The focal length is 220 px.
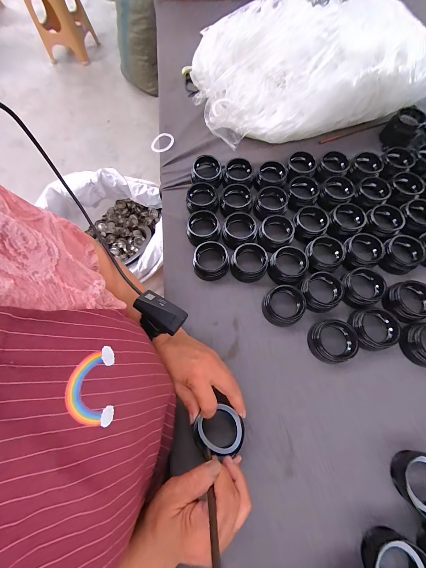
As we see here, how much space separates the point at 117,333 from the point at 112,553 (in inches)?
7.00

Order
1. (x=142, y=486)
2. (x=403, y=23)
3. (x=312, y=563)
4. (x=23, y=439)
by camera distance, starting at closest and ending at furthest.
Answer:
(x=23, y=439)
(x=142, y=486)
(x=312, y=563)
(x=403, y=23)

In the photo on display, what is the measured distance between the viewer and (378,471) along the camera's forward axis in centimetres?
30.0

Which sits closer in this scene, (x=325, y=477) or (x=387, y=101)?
(x=325, y=477)

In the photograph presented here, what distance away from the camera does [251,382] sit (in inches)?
13.74

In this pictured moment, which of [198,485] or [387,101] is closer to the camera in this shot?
[198,485]

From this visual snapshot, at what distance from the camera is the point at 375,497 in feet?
0.95

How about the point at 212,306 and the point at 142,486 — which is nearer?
the point at 142,486

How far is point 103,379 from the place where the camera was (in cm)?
19.4

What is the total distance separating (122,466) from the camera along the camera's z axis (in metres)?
0.20

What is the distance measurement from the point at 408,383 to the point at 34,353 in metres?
0.48

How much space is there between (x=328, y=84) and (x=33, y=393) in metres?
0.62

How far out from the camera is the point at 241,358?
0.36 metres

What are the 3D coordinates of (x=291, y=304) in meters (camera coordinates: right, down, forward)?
(0.135, 0.035, 0.380)

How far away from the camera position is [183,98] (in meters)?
0.69

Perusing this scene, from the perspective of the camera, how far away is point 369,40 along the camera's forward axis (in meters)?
0.38

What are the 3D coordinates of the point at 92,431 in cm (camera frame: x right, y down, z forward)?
(-10.0, 12.2, 18.2)

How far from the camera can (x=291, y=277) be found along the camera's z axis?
0.39 m

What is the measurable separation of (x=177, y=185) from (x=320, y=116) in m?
0.32

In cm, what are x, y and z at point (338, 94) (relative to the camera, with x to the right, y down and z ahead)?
(23.9, -36.2, 42.1)

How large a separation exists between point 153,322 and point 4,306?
16.3 centimetres

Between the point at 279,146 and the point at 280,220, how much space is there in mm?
226

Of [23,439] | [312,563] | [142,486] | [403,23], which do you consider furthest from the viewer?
[403,23]
